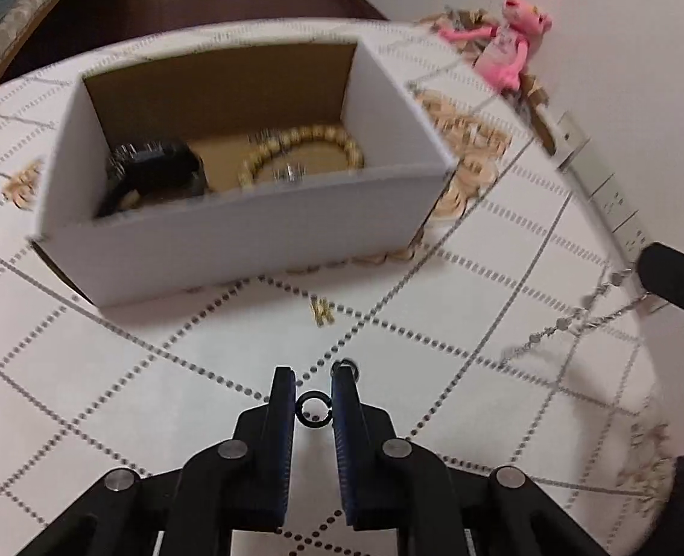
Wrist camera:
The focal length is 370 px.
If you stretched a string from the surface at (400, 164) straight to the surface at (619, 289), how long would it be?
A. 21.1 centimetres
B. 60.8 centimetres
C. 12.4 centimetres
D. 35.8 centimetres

A.

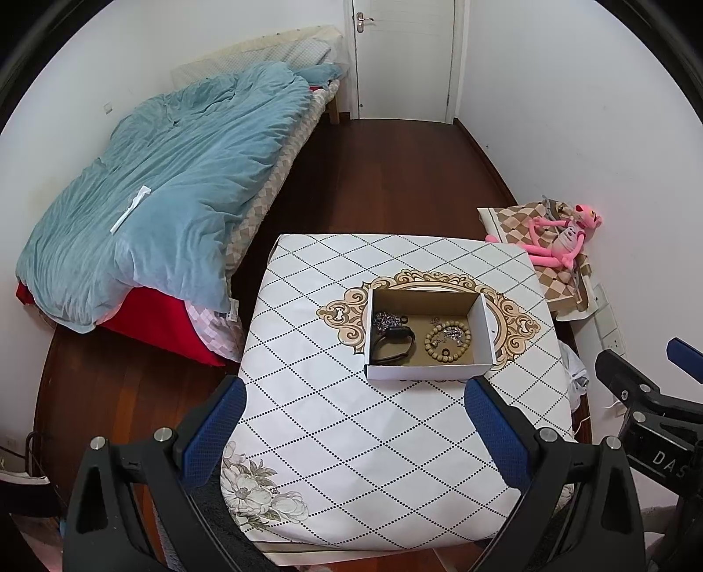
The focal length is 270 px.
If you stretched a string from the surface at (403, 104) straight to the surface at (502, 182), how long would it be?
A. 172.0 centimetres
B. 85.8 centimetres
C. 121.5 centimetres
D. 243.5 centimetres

C.

